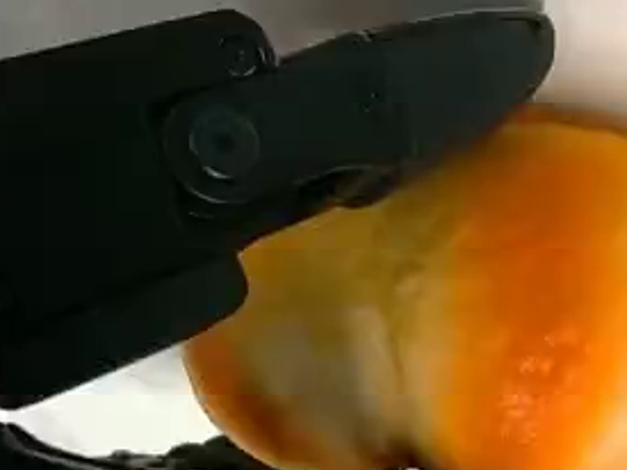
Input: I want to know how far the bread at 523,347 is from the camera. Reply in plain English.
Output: The distance from the camera to the bread at 523,347 is 107 millimetres.
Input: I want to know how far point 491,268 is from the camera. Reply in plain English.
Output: The distance from the camera to point 491,268 is 109 millimetres.
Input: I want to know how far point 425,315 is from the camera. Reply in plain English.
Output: The distance from the camera to point 425,315 is 112 millimetres.
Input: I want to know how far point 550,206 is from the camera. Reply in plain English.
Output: The distance from the camera to point 550,206 is 110 millimetres.
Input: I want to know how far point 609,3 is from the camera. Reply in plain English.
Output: The distance from the camera to point 609,3 is 112 millimetres.
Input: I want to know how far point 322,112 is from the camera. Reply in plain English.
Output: The distance from the camera to point 322,112 is 85 millimetres.
